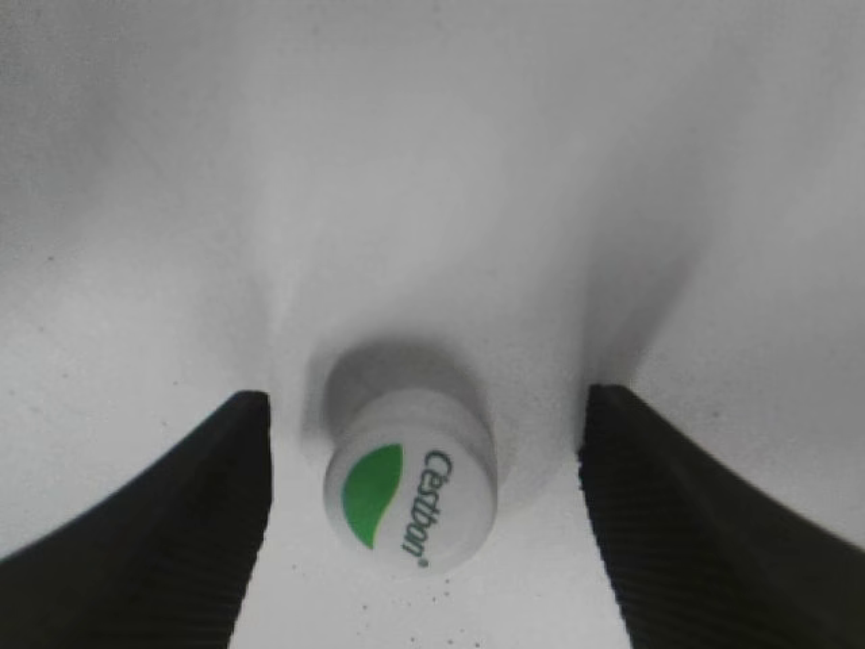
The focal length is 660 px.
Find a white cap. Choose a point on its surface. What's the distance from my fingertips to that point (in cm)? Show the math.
Where the fingertips would meet: pixel (429, 439), depth ≈ 12.1 cm
White cap: pixel (410, 483), depth ≈ 11.2 cm
Forward = object depth − fingertip depth = 11.2 − 12.1 = -0.9 cm
Right of the fingertips ≈ -0.3 cm
Down from the fingertips ≈ 0.5 cm
Total distance = √(forward² + right² + down²) = √((-0.9)² + (-0.3)² + 0.5²) = 1.1 cm
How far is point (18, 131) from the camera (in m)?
0.116
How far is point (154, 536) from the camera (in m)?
0.075
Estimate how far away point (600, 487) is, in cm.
11.0
